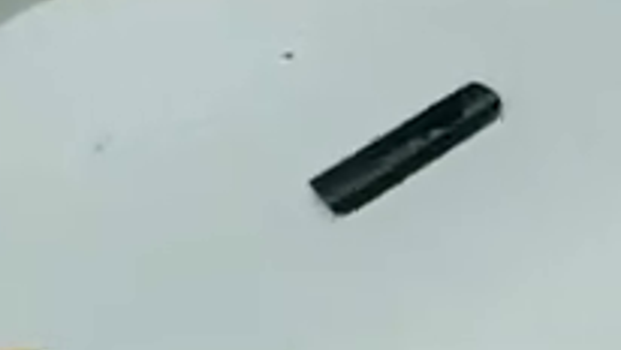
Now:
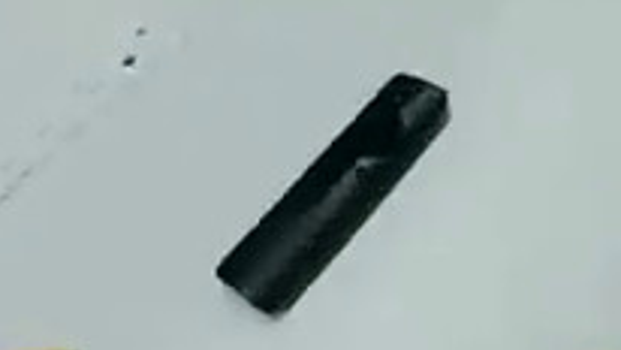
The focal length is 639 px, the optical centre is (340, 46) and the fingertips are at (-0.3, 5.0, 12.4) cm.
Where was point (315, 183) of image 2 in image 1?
[393, 141]
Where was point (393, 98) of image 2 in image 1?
[463, 97]
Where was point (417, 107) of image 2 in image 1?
[477, 106]
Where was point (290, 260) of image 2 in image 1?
[363, 183]
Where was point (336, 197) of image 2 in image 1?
[405, 151]
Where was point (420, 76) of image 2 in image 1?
[487, 86]
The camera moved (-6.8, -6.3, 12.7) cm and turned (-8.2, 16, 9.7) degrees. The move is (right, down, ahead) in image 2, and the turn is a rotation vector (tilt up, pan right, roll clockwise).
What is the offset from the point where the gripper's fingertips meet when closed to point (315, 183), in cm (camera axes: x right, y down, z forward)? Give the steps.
In image 1: (393, 141)
Lens distortion: small
Without the rotation = (393, 141) rotated by (8.2, -16, -9.7) degrees = (221, 54)
Disparity in y = 54 − 183 = -129 px
Pixels from centre = 54 − 46 = 8 px
Depth = (focal length × move down − pixels from centre × move ahead) / disparity = (639 × (-6.3) − 8 × 12.7) / (-129) = (-4025.7 − 101.6) / (-129) = -4127.3 / (-129) = 32.0 cm
Right of the camera = (x − centre x) × depth / focal length = (315 − 340) × 32.0 / 639 = -1.3 cm
Down from the camera = (y − centre y) × depth / focal length = (183 − 46) × 32.0 / 639 = 6.9 cm
Offset = (right, down, depth) − fingertips = (-1.3, 6.9, 32.0) − (-0.3, 5.0, 12.4) = (-1.0, 1.9, 19.6) cm
Would the fingertips close on that exact spot? no
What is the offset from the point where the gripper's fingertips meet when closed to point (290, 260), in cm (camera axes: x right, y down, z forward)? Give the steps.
In image 1: (363, 183)
Lens distortion: small
Without the rotation = (363, 183) rotated by (8.2, -16, -9.7) degrees = (199, 101)
Disparity in y = 101 − 260 = -159 px
Pixels from centre = 101 − 46 = 55 px
Depth = (focal length × move down − pixels from centre × move ahead) / disparity = (639 × (-6.3) − 55 × 12.7) / (-159) = (-4025.7 − 698.5) / (-159) = -4724.2 / (-159) = 29.7 cm
Right of the camera ≈ -2.4 cm
Down from the camera ≈ 10.4 cm
Offset = (right, down, depth) − fingertips = (-2.4, 10.4, 29.7) − (-0.3, 5.0, 12.4) = (-2.1, 5.4, 17.3) cm
Would the fingertips close on that exact spot? no
